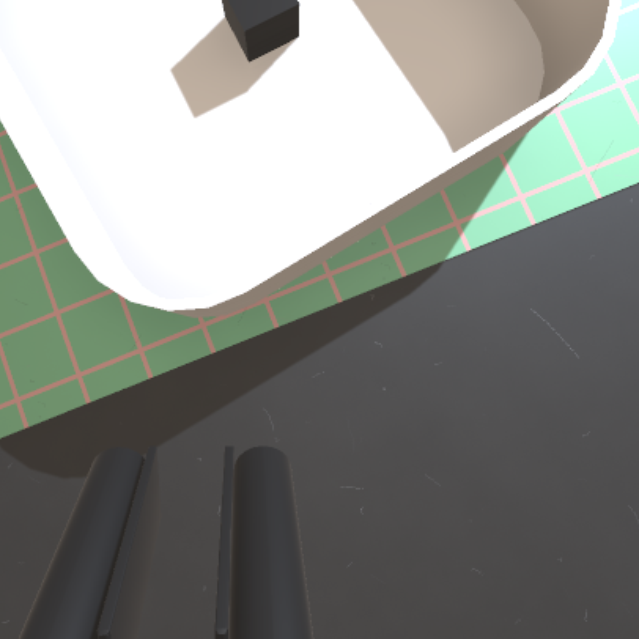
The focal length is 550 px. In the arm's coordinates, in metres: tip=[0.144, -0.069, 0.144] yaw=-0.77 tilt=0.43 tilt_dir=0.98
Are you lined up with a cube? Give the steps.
Cube: at (260, 7)
Where the gripper would land: (253, 395)
Offset right in the image: about 0.007 m
Offset up in the image: about 0.187 m
Image right, in the arm's axes = (cos(yaw), sin(yaw)) = (cos(-0.77), sin(-0.77)) = (0.718, -0.696)
Image up, in the arm's axes = (-sin(yaw), cos(yaw)) = (0.696, 0.718)
Move = offset right * image right + offset up * image up = 0.007 * (0.718, -0.696) + 0.187 * (0.696, 0.718) = (0.135, 0.129) m
Target = tip + move = (0.144, -0.069) + (0.135, 0.129) = (0.279, 0.060) m
Length of the move = sqrt(0.135^2 + 0.129^2) = 0.187 m
Lined up (within 0.02 m)? 0.187 >= 0.02, so no
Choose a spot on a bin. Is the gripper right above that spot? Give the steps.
Bin: at (288, 125)
Where the gripper would land: (253, 395)
Offset right in the image: about 0.020 m
Offset up in the image: about 0.139 m
Image right, in the arm's axes = (cos(yaw), sin(yaw)) = (cos(-0.77), sin(-0.77)) = (0.718, -0.696)
Image up, in the arm's axes = (-sin(yaw), cos(yaw)) = (0.696, 0.718)
Move = offset right * image right + offset up * image up = 0.020 * (0.718, -0.696) + 0.139 * (0.696, 0.718) = (0.111, 0.086) m
Target = tip + move = (0.144, -0.069) + (0.111, 0.086) = (0.255, 0.017) m
Length of the move = sqrt(0.111^2 + 0.086^2) = 0.140 m
Lined up (within 0.02 m)? 0.140 >= 0.02, so no
